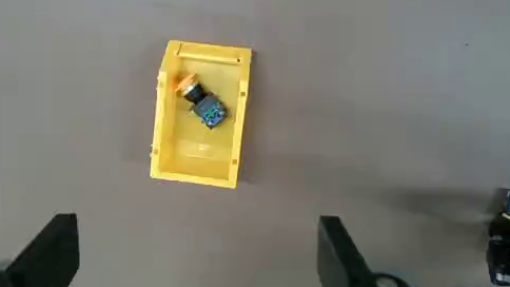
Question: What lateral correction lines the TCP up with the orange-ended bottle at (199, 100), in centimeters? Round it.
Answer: Roughly 3 centimeters to the left.

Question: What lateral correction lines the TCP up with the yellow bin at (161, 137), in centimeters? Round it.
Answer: Roughly 8 centimeters to the left.

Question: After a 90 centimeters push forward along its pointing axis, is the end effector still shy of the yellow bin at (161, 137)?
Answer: No

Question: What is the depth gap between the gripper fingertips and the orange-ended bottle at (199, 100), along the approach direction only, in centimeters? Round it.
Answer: Estimated 42 centimeters.

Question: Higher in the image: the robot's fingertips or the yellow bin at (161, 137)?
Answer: In the image, the yellow bin at (161, 137) appears higher than the robot's fingertips.

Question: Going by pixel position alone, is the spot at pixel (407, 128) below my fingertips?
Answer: No.

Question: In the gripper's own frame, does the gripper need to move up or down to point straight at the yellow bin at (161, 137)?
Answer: It's down.

